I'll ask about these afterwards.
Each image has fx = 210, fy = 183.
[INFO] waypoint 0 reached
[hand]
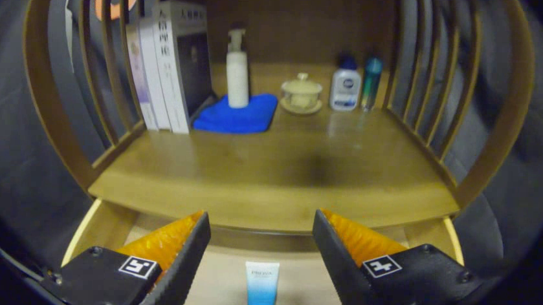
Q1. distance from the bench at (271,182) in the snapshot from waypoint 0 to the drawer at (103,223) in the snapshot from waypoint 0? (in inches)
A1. 10.6 inches.

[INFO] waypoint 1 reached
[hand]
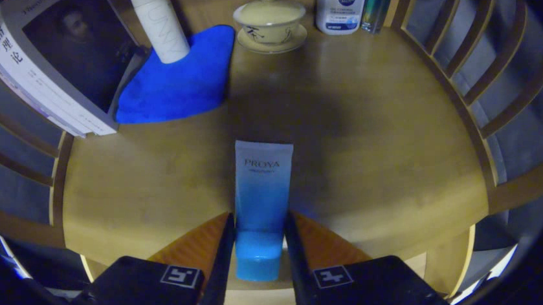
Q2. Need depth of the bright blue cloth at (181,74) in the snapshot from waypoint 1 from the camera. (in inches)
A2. 8.1 inches.

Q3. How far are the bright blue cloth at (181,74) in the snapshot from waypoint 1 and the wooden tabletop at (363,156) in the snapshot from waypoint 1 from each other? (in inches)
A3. 8.4 inches.

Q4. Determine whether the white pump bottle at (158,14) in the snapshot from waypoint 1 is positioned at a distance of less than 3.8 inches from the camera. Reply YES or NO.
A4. NO.

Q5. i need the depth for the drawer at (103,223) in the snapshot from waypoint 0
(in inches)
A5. 8.6 inches.

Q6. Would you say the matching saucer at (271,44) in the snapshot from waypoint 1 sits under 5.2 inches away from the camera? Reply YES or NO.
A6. NO.

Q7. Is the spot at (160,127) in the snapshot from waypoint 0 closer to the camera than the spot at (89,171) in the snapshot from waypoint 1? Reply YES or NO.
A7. NO.

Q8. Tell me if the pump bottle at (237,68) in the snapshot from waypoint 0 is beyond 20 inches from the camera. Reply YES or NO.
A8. NO.

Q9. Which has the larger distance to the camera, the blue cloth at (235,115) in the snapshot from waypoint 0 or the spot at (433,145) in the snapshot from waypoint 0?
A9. The blue cloth at (235,115) in the snapshot from waypoint 0.

